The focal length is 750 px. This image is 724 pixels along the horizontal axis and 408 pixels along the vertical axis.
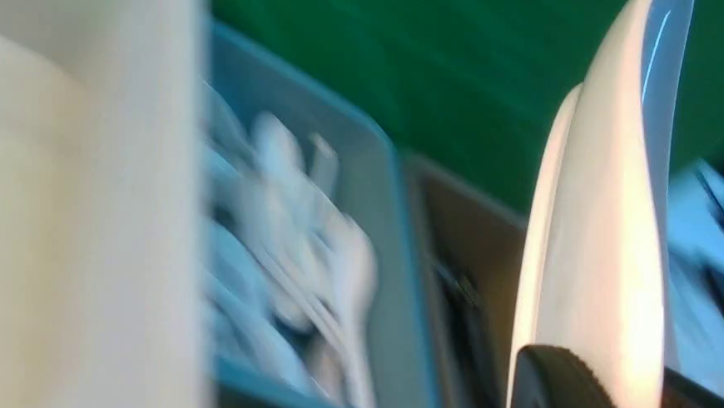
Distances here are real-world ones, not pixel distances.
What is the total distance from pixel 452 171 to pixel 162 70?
38.0 centimetres

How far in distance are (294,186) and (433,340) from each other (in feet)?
0.542

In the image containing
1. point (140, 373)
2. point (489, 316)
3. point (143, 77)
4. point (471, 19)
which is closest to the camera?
point (140, 373)

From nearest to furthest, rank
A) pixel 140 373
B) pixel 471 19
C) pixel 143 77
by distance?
pixel 140 373
pixel 143 77
pixel 471 19

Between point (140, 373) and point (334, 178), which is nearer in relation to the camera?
point (140, 373)

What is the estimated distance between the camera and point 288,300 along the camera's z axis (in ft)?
1.808

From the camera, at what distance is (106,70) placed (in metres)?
0.543

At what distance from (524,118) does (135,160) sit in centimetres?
39.8

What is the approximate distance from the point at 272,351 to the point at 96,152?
182mm

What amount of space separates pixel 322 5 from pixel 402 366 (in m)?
0.293

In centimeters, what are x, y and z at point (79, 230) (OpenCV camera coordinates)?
(-18.5, 1.7, 48.1)

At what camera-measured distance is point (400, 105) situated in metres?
0.696

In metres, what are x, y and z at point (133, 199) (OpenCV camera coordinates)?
(-0.131, -0.003, 0.423)

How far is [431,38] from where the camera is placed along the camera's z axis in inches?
25.20

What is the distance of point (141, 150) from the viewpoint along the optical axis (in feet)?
1.437

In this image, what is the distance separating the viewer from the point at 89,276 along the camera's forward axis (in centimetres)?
44.1

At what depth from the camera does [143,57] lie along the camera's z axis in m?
0.489

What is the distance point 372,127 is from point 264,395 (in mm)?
291

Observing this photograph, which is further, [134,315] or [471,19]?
[471,19]

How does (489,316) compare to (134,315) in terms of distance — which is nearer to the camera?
(134,315)

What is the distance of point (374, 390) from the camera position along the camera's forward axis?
22.55 inches

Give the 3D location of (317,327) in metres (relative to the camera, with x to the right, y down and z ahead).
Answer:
(-0.034, 0.093, 0.564)

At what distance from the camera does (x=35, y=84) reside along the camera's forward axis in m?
0.561
